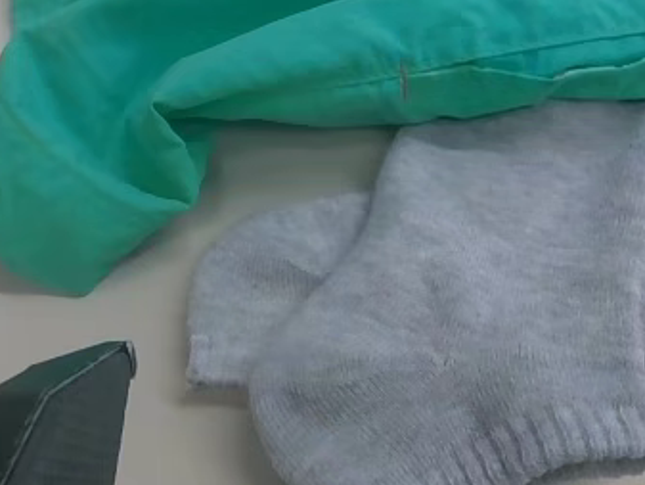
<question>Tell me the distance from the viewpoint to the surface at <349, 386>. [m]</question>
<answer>It's roughly 0.175 meters from the lens.</answer>
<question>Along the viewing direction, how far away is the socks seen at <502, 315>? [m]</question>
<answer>It's 0.187 meters away.</answer>
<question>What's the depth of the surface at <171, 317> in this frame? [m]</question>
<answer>Around 0.206 meters.</answer>
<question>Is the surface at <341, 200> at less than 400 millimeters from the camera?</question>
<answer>yes</answer>
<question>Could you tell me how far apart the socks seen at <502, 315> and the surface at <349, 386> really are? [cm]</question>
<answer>Straight line: 4.3 centimeters.</answer>
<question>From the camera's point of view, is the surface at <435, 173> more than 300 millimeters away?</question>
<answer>no</answer>
